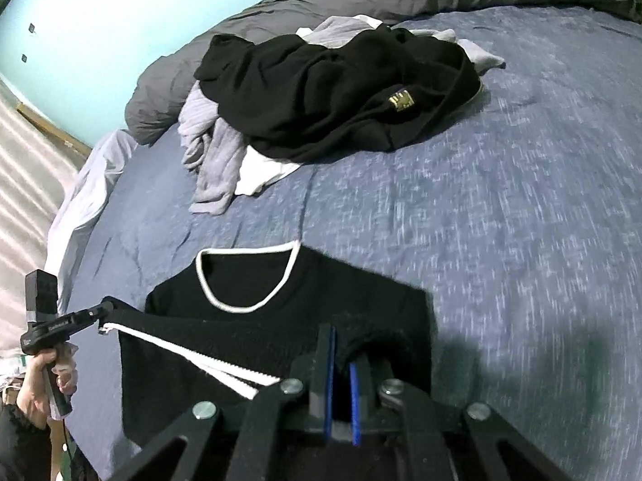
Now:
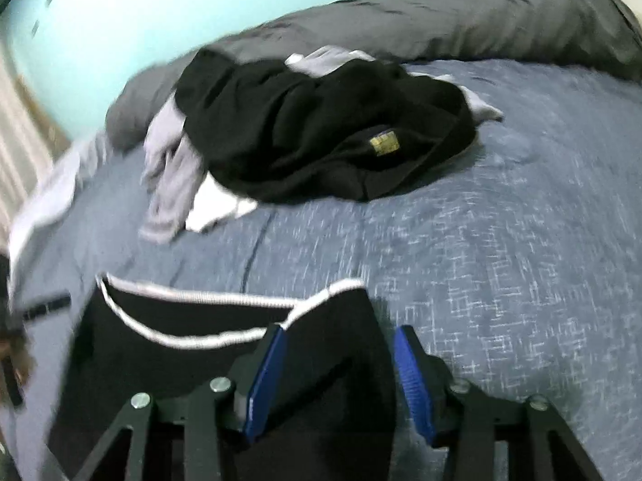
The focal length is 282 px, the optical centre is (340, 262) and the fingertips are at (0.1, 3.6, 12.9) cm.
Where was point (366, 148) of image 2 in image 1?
[387, 105]
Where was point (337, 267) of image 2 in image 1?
[377, 206]
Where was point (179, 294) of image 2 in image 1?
[242, 251]
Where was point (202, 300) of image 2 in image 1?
[265, 251]
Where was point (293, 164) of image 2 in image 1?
[326, 127]
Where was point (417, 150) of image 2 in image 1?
[430, 103]
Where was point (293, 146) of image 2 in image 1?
[324, 111]
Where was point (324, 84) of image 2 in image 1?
[342, 54]
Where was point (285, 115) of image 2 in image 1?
[313, 85]
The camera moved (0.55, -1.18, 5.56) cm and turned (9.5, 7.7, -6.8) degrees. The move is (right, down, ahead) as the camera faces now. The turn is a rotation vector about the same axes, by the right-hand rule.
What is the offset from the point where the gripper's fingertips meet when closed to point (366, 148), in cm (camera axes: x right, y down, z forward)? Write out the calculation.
Same point in image 1: (387, 105)
Lens distortion: too large to triangulate
Depth by eye ≈ 27.8 cm
Right of the camera ≈ 2.8 cm
Down from the camera ≈ -12.1 cm
Offset = (right, down, depth) - fingertips = (2.8, -12.1, 27.8) - (0.1, 3.6, 12.9) = (2.7, -15.7, 14.9) cm
Would the fingertips close on that exact spot? no
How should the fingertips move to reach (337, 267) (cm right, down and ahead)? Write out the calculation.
Same point in image 1: (377, 206)
Lens distortion: too large to triangulate
Depth by eye ≈ 24.9 cm
Right of the camera = (x - centre x) · depth / focal length = (337 - 340) · 24.9 / 282 = -0.3 cm
Down from the camera = (y - centre y) · depth / focal length = (267 - 262) · 24.9 / 282 = 0.4 cm
Offset = (right, down, depth) - fingertips = (-0.3, 0.4, 24.9) - (0.1, 3.6, 12.9) = (-0.4, -3.2, 12.0) cm
Would the fingertips close on that exact spot? no
